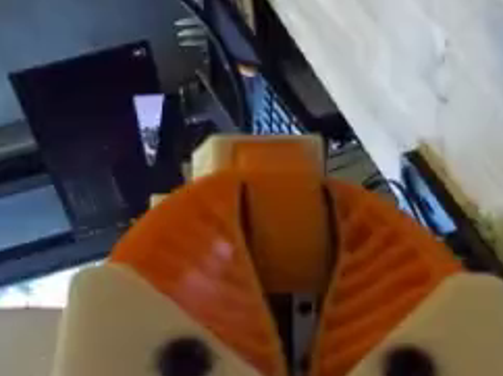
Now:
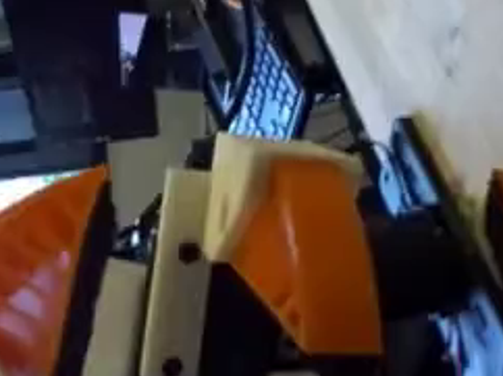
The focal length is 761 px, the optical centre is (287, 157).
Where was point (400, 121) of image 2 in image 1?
[407, 156]
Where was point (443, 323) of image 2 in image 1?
hidden
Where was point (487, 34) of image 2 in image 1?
[472, 56]
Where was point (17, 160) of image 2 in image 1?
[58, 253]
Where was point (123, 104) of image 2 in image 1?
[151, 184]
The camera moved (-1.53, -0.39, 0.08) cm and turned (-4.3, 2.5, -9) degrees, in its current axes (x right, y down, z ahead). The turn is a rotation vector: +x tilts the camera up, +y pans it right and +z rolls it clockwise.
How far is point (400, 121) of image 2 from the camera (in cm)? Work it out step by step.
Same point in image 1: (407, 156)
Lens distortion: small
With the camera's turn undone = (407, 156) rotated by (4.3, -2.5, 9) degrees = (377, 115)
Shift in x = 377 − 400 = -23 px
Pixels from centre = 377 − 287 = 90 px
Depth = (focal length × move right − pixels from centre × move ahead) / shift = (761 × (-1.53) − 90 × 0.08) / (-23) = (-1164.33 − 7.2) / (-23) = -1171.53 / (-23) = 50.9 cm
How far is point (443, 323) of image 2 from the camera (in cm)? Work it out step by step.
Same point in image 1: hidden, so can't triangulate
Depth by eye ≈ 47.0 cm
